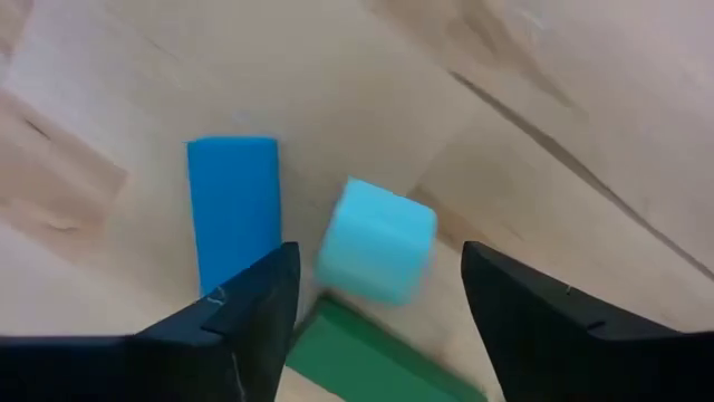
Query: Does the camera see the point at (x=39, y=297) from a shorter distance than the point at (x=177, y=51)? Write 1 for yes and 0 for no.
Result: 0
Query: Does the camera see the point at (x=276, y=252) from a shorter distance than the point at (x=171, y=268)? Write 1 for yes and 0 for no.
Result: 1
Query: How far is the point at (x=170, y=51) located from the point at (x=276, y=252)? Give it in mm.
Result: 72 mm.
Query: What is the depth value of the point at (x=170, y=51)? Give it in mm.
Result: 112 mm.
